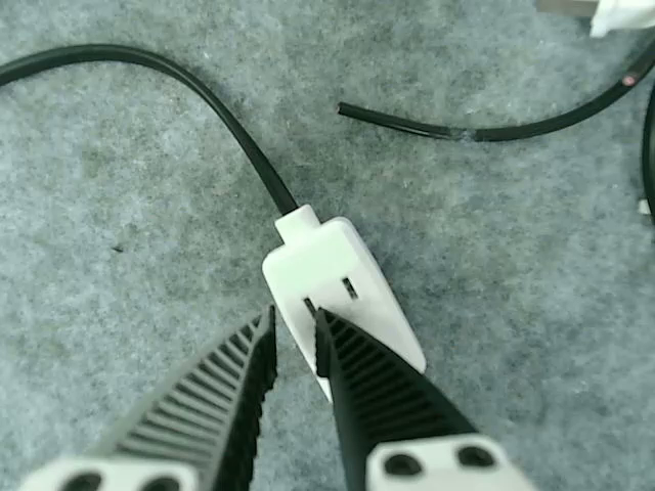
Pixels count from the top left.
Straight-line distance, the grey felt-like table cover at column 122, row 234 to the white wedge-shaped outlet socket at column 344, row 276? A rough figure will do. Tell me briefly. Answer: 0.07m
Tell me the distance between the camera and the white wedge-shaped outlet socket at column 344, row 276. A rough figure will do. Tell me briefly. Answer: The depth is 0.13m.
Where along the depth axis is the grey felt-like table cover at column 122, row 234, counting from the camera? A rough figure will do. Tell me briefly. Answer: Its depth is about 0.14m.
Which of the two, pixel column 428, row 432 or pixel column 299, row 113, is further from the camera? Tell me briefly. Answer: Farther: pixel column 299, row 113
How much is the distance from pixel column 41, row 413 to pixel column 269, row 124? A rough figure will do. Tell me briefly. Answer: Roughly 0.11m in a straight line.
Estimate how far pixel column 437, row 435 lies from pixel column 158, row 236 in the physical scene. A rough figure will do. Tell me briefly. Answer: Best guess: 0.09m.
